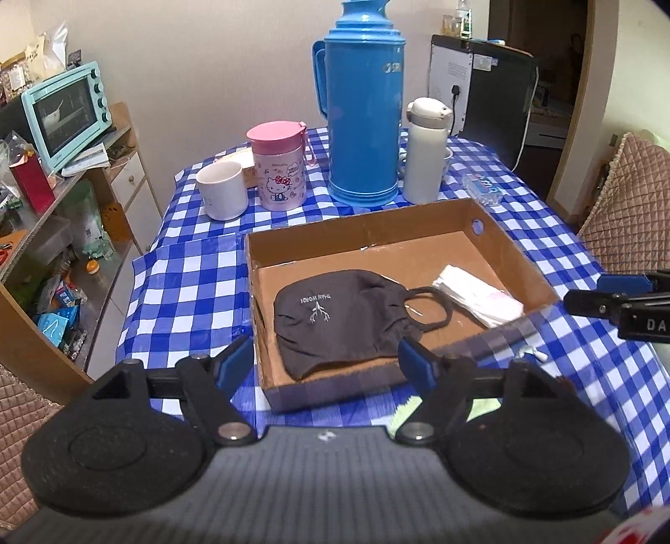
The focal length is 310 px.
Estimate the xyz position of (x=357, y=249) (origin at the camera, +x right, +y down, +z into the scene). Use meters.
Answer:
(0.046, -0.023, 0.448)

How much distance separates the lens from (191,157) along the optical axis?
1159 mm

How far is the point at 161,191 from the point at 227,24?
2.534ft

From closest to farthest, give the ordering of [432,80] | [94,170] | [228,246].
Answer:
1. [228,246]
2. [94,170]
3. [432,80]

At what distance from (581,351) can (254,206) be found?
0.576 metres

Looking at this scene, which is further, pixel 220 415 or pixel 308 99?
pixel 308 99

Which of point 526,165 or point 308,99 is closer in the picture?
point 308,99

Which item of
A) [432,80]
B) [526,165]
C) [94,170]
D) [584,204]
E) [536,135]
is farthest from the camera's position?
[536,135]

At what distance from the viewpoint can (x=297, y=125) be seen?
483mm

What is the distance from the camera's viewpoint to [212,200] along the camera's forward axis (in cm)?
48.6

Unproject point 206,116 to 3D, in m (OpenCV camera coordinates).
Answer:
(-0.466, -0.580, 1.054)

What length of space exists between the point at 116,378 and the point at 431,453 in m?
0.090

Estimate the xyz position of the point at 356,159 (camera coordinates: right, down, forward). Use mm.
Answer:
(49, -172, 488)

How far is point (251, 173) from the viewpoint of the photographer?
0.570 meters

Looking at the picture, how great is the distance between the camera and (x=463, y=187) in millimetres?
578

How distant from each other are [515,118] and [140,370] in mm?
1209

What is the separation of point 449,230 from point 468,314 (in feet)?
0.525

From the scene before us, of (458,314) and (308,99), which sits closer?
(458,314)

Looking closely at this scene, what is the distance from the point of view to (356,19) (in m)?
0.344

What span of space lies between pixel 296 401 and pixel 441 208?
330mm

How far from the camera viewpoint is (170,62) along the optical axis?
86.8 cm

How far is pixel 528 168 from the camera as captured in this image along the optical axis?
2324 millimetres

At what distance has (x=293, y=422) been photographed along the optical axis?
279mm
